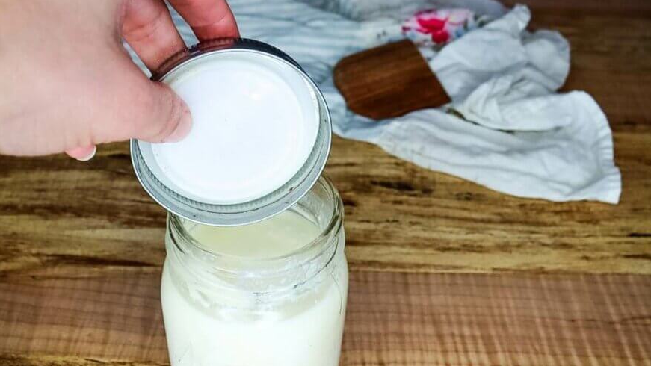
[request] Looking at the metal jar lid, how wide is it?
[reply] approximately 7.3cm
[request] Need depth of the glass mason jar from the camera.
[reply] approximately 48.4cm
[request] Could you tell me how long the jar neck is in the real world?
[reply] approximately 6.8cm
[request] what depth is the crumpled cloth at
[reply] approximately 76.2cm
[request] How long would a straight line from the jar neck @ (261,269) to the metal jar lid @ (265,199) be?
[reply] approximately 2.9cm
